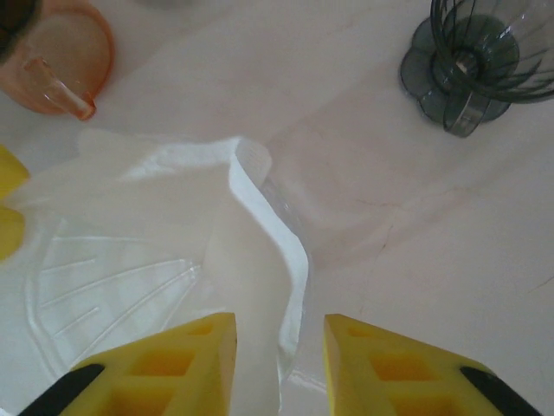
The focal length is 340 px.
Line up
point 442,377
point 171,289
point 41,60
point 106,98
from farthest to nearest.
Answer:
point 106,98, point 171,289, point 41,60, point 442,377

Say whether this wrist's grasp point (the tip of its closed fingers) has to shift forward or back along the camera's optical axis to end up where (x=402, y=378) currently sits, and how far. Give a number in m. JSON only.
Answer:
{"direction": "back", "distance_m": 0.023}

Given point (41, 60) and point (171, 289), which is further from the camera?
point (171, 289)

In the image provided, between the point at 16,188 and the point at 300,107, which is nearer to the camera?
the point at 16,188

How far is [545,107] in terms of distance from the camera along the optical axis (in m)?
0.277

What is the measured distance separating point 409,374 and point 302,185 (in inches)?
8.76

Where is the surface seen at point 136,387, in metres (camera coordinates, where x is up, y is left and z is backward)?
(-0.031, 0.024, -0.058)

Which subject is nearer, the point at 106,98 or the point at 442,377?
the point at 442,377

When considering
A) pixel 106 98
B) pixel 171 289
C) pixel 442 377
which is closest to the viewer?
pixel 442 377

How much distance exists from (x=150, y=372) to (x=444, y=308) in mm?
269

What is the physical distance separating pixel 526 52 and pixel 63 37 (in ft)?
1.210

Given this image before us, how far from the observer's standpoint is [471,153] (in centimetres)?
27.9

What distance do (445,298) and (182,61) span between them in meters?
0.299

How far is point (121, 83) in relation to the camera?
0.973ft

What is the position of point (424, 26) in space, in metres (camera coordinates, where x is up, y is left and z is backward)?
(0.148, -0.122, -0.275)

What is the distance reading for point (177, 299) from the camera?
0.913ft

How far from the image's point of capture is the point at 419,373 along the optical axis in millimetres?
68

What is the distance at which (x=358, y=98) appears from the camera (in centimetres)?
28.5

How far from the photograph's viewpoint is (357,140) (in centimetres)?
28.5

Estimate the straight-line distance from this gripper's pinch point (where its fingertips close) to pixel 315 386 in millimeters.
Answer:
223

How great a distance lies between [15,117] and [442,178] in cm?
37.6

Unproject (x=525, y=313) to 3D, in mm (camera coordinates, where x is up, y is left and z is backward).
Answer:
(-86, -204, -274)

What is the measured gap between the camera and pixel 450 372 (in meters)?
0.062

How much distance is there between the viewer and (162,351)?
0.071 metres

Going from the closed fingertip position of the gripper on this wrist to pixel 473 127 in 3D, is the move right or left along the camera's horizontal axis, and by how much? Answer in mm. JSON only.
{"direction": "right", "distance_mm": 124}

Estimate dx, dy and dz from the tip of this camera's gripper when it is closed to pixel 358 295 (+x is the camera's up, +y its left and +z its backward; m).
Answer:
(-0.039, -0.068, -0.188)

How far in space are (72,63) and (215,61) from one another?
124 millimetres
